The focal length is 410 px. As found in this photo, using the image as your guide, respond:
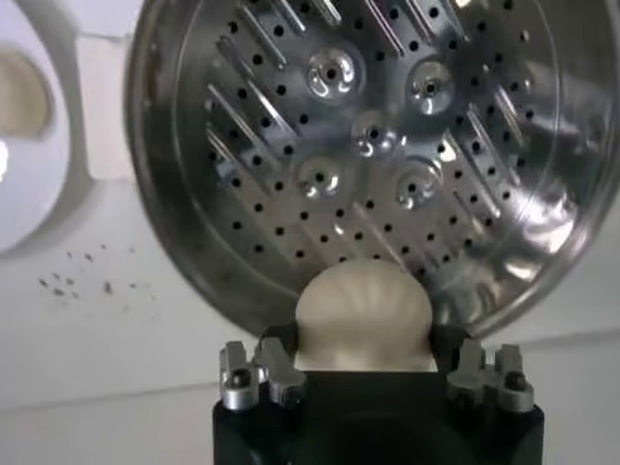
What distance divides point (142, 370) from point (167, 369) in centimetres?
3.2

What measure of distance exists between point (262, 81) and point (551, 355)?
498mm

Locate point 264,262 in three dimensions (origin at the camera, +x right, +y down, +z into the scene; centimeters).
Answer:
(-3.6, 2.4, 34.1)

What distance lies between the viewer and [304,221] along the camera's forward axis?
328mm

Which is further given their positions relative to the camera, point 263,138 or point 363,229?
point 363,229

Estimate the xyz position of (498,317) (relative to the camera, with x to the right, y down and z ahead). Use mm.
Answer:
(130, 59, 274)

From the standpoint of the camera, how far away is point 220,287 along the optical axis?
270mm

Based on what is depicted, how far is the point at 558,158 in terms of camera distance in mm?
301

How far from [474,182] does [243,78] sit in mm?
189

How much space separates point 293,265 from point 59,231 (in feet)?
0.98

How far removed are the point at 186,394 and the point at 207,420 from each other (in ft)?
0.21

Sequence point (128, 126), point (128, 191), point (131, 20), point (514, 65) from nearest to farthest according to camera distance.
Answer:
point (128, 126) → point (514, 65) → point (131, 20) → point (128, 191)

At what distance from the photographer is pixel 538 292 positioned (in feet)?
0.88

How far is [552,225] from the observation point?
0.29m

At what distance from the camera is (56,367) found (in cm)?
54.6

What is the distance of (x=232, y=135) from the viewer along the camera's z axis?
30.5 cm

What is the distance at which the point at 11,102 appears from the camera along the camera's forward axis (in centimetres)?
41.5

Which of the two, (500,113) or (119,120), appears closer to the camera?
(119,120)

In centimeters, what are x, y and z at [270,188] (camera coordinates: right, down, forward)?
(-2.9, -3.3, 31.9)

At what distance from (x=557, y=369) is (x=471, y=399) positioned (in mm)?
454

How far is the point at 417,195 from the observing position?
31.9cm

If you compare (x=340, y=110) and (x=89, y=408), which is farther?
(x=89, y=408)

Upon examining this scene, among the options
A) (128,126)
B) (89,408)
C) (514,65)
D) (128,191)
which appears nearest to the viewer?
(128,126)
